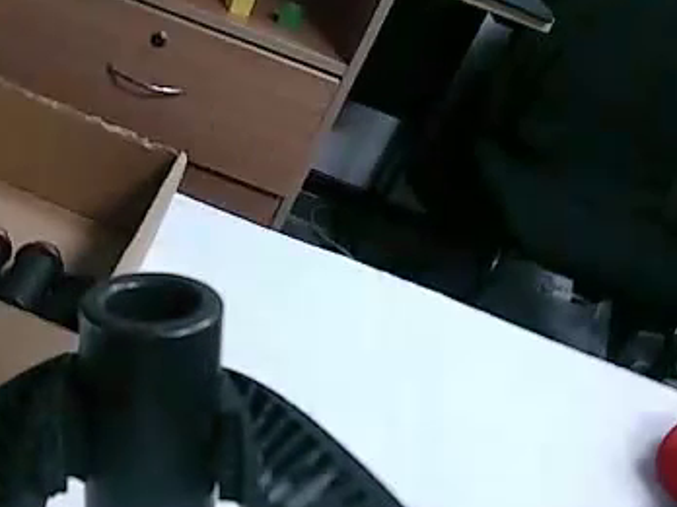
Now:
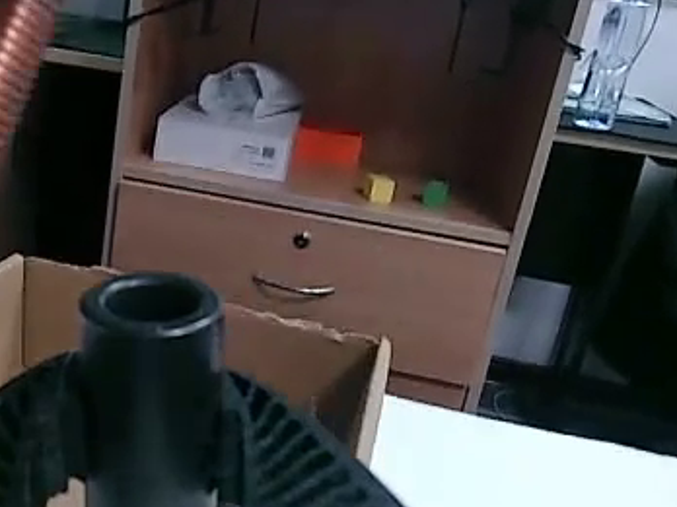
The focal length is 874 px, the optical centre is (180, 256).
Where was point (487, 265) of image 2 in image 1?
[320, 91]
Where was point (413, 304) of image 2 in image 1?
[250, 118]
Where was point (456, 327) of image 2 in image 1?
[284, 145]
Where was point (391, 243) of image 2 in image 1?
[241, 58]
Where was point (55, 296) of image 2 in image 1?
out of view
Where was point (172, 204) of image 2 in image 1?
out of view
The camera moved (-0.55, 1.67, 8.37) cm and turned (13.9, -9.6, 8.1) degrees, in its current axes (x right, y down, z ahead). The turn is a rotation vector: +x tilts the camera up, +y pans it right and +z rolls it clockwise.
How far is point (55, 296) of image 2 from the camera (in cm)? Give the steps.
In image 1: out of view, so can't triangulate
Depth by eye ~ 41.0 cm
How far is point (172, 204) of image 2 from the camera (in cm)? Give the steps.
In image 1: out of view, so can't triangulate
Depth by eye ~ 131.1 cm
